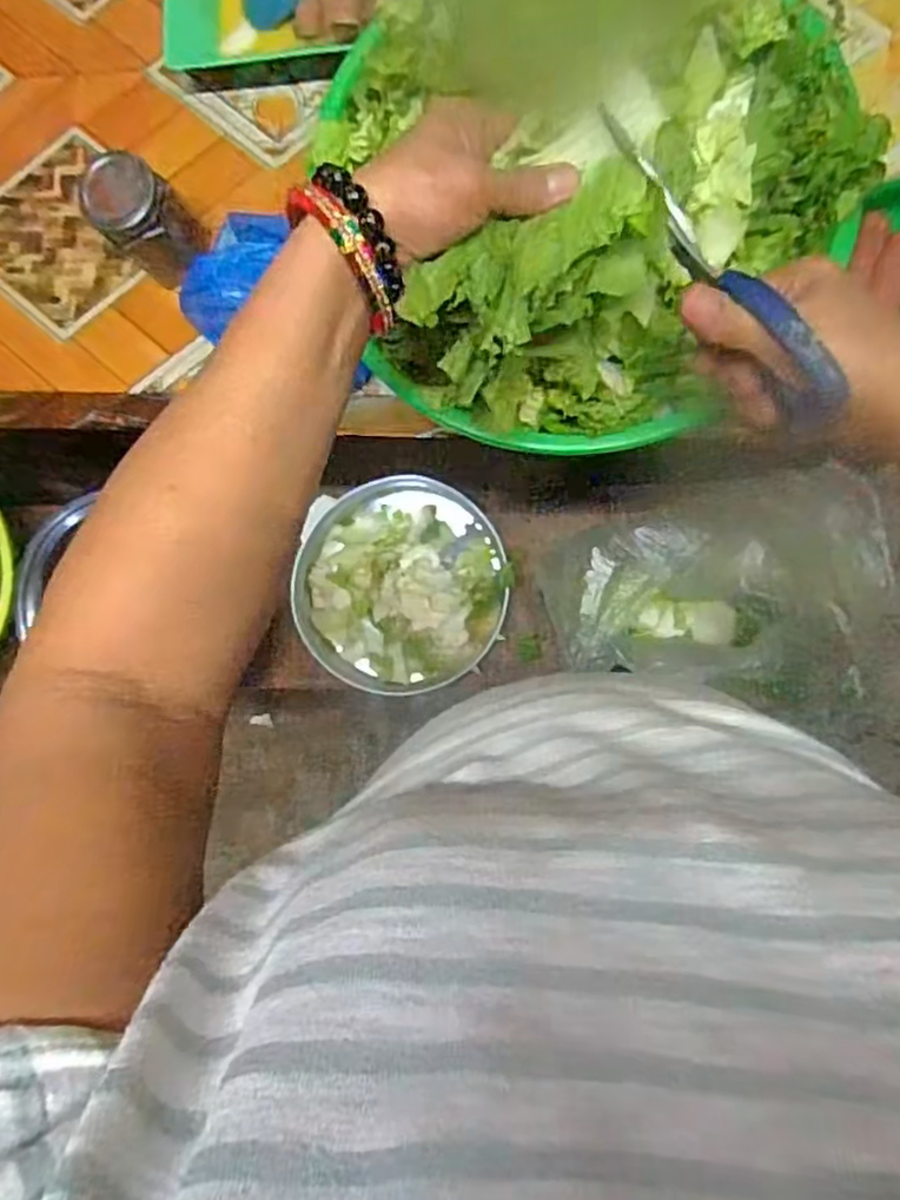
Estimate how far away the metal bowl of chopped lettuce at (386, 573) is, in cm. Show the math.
Edge pixels: (289, 589), (511, 588)
Physical size ≈ 25.3 cm
Size in pixels = √((511 - 289)² + (589 - 588)²) = 222 px
Focal length ≈ 730 px
Depth = focal length · physical size / size in pixels = 730 · 25.3 / 222 = 83.2 cm
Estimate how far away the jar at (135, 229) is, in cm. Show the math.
Edge pixels: (86, 165), (192, 264)
Physical size ≈ 11.4 cm
Size in pixels = √((192 - 86)² + (264 - 165)²) = 145 px
Depth = focal length · physical size / size in pixels = 730 · 11.4 / 145 = 57.4 cm
